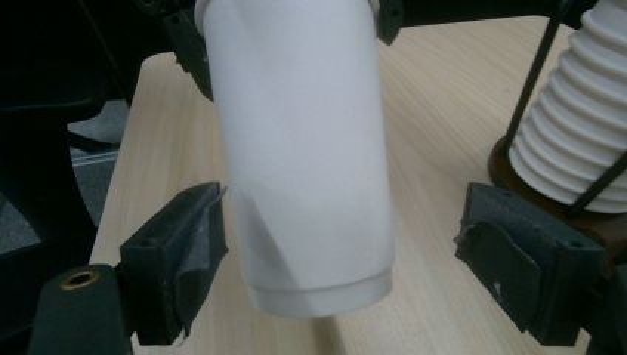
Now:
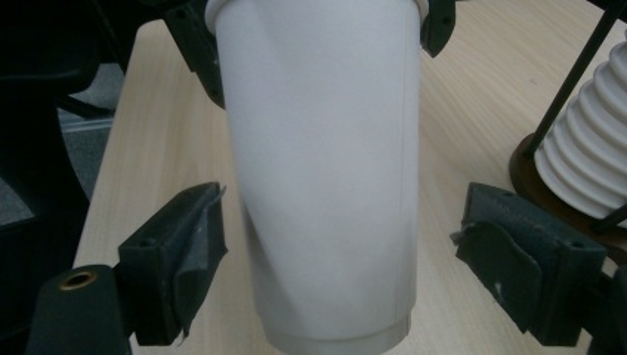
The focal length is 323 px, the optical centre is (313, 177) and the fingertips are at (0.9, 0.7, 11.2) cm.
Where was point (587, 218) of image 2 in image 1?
[559, 204]
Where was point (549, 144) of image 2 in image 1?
[519, 141]
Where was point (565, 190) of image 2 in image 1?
[538, 180]
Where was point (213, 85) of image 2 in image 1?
[203, 80]
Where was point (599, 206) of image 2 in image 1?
[568, 192]
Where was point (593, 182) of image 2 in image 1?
[562, 172]
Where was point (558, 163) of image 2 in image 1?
[529, 157]
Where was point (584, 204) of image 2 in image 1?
[555, 192]
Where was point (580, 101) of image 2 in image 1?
[540, 100]
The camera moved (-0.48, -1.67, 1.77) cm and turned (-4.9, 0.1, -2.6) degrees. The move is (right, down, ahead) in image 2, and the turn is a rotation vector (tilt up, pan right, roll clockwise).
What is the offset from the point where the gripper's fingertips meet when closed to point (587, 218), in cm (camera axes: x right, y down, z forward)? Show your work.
Match in image 1: (559, 204)
Lens distortion: small
With the camera's turn undone = (559, 204) rotated by (4.9, -0.1, 2.6) degrees = (556, 187)
Parallax in x = 556 − 587 = -31 px
Pixels from centre = 556 − 313 = 243 px
Depth = (focal length × move right − pixels from centre × move ahead) ÷ parallax = (323 × (-0.48) − 243 × 1.77) ÷ (-31) = (-155.04 − 430.11) ÷ (-31) = -585.15 ÷ (-31) = 18.9 cm
Right of the camera ≈ 16.3 cm
Down from the camera ≈ 2.4 cm
From the fingertips = (right, down, depth) − fingertips = (16.3, 2.4, 18.9) − (0.9, 0.7, 11.2) = (15.4, 1.7, 7.7) cm
Is that point where the fingertips would close? no
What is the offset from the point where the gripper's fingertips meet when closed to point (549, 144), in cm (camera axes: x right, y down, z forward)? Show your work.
Match in image 1: (519, 141)
Lens distortion: small
With the camera's turn undone = (519, 141) rotated by (4.9, -0.1, 2.6) degrees = (523, 122)
Parallax in x = 523 − 549 = -26 px
Pixels from centre = 523 − 313 = 210 px
Depth = (focal length × move right − pixels from centre × move ahead) ÷ parallax = (323 × (-0.48) − 210 × 1.77) ÷ (-26) = (-155.04 − 371.7) ÷ (-26) = -526.74 ÷ (-26) = 20.3 cm
Right of the camera ≈ 15.0 cm
Down from the camera ≈ -2.1 cm
From the fingertips = (right, down, depth) − fingertips = (15.0, -2.1, 20.3) − (0.9, 0.7, 11.2) = (14.1, -2.8, 9.1) cm
Is that point where the fingertips would close? no
